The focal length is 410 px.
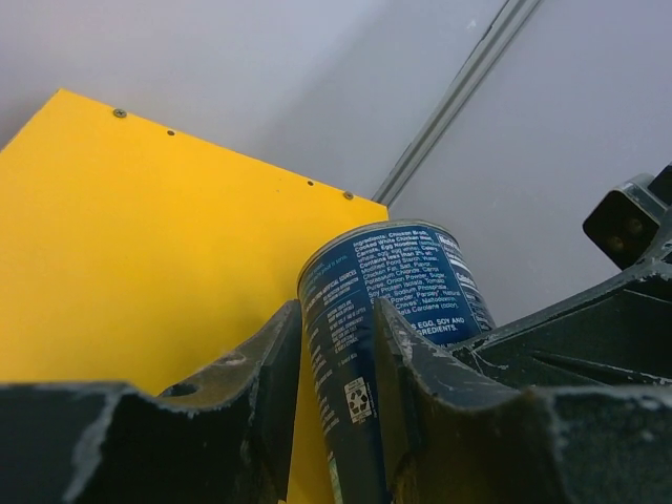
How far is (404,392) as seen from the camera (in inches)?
2.63

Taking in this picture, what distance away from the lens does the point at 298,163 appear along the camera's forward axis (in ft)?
1.67

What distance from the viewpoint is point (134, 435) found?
3.7 cm

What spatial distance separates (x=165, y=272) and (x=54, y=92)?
0.545 ft

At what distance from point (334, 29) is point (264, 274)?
0.26m

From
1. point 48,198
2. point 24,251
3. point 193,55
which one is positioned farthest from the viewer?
point 193,55

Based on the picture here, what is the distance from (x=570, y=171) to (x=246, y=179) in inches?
19.62

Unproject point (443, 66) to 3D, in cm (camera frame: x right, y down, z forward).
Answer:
(14.0, -25.4, 56.1)

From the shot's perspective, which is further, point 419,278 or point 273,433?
point 419,278

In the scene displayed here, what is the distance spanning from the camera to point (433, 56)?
1.709 feet

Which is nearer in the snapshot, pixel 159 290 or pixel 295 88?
pixel 159 290

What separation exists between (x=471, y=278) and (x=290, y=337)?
0.10 metres

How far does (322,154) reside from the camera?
53.6cm

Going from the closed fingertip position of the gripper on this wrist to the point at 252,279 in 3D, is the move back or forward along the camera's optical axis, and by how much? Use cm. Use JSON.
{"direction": "forward", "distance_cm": 8.0}

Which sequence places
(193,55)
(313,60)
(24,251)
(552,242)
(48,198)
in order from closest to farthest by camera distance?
(24,251) → (48,198) → (193,55) → (313,60) → (552,242)

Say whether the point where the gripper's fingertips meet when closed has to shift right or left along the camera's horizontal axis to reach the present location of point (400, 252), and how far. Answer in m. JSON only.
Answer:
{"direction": "right", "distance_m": 0.026}

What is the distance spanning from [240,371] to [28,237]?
162 mm

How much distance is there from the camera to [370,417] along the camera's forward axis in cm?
13.6

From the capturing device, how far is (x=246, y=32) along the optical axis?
0.32 metres

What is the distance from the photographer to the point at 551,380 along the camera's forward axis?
0.413ft

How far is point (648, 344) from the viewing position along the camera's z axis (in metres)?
0.12

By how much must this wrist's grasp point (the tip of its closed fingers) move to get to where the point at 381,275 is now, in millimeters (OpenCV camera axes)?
(18, -10, 11)

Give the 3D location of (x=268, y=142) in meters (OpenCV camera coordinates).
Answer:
(-0.079, -0.117, 0.440)

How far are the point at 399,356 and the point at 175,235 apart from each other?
0.17 metres

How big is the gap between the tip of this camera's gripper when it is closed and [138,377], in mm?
92

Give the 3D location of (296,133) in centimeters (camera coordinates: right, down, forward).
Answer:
(-5.1, -13.2, 46.0)

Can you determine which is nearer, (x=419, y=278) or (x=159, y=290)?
(x=419, y=278)
